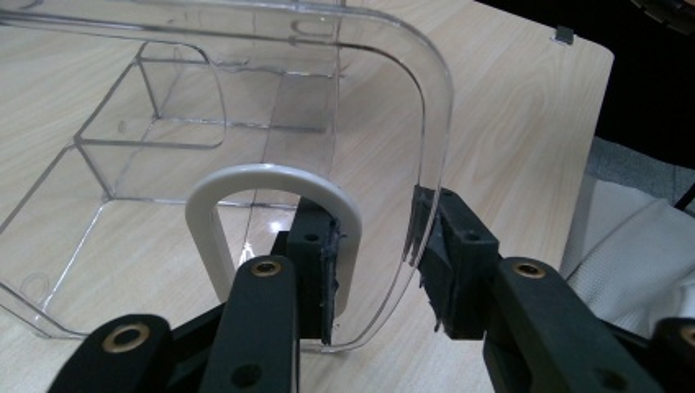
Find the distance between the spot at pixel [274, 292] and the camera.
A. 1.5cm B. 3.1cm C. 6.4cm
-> C
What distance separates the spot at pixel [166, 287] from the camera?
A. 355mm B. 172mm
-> B
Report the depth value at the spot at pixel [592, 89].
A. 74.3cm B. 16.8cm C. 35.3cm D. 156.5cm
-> C
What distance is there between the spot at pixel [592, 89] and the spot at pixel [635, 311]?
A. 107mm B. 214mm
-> B
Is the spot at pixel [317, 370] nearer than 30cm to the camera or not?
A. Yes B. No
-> A
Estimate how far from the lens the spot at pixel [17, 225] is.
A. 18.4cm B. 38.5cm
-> A
